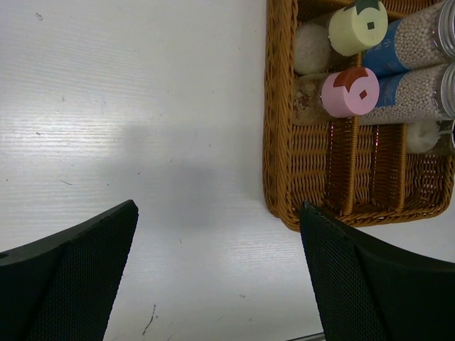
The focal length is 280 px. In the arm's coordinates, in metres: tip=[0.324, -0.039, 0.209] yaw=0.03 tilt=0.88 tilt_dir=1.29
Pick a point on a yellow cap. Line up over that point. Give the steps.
Yellow cap: pixel (357, 26)
Going straight down, the gripper lands at: (167, 177)
Error right in the picture ≈ 0.164 m
Error up in the picture ≈ 0.150 m
Picture right, in the arm's axes = (cos(yaw), sin(yaw)) = (cos(0.03), sin(0.03)) = (1.000, 0.030)
Picture up, in the arm's axes = (-sin(yaw), cos(yaw)) = (-0.030, 1.000)
Move = error right × picture right + error up × picture up = 0.164 × (1.000, 0.030) + 0.150 × (-0.030, 1.000) = (0.160, 0.155) m
New position = tip + move = (0.324, -0.039) + (0.160, 0.155) = (0.484, 0.116) m
Length of the move = √(0.160² + 0.155²) = 0.223 m
Lined up before moving (within 0.02 m)? 0.223 ≥ 0.02, so no
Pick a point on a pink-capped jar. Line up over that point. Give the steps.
Pink-capped jar: pixel (325, 97)
Going straight down, the gripper lands at: (167, 177)
Error right in the picture ≈ 0.150 m
Error up in the picture ≈ 0.087 m
Picture right, in the arm's axes = (cos(yaw), sin(yaw)) = (cos(0.03), sin(0.03)) = (1.000, 0.030)
Picture up, in the arm's axes = (-sin(yaw), cos(yaw)) = (-0.030, 1.000)
Move = error right × picture right + error up × picture up = 0.150 × (1.000, 0.030) + 0.087 × (-0.030, 1.000) = (0.147, 0.091) m
New position = tip + move = (0.324, -0.039) + (0.147, 0.091) = (0.471, 0.052) m
Length of the move = √(0.147² + 0.091²) = 0.173 m
Lined up before moving (within 0.02 m)? 0.173 ≥ 0.02, so no
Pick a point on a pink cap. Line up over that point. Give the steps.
Pink cap: pixel (350, 94)
Going straight down, the gripper lands at: (167, 177)
Error right in the picture ≈ 0.159 m
Error up in the picture ≈ 0.086 m
Picture right, in the arm's axes = (cos(yaw), sin(yaw)) = (cos(0.03), sin(0.03)) = (1.000, 0.030)
Picture up, in the arm's axes = (-sin(yaw), cos(yaw)) = (-0.030, 1.000)
Move = error right × picture right + error up × picture up = 0.159 × (1.000, 0.030) + 0.086 × (-0.030, 1.000) = (0.156, 0.091) m
New position = tip + move = (0.324, -0.039) + (0.156, 0.091) = (0.480, 0.052) m
Length of the move = √(0.156² + 0.091²) = 0.181 m
Lined up before moving (within 0.02 m)? 0.181 ≥ 0.02, so no
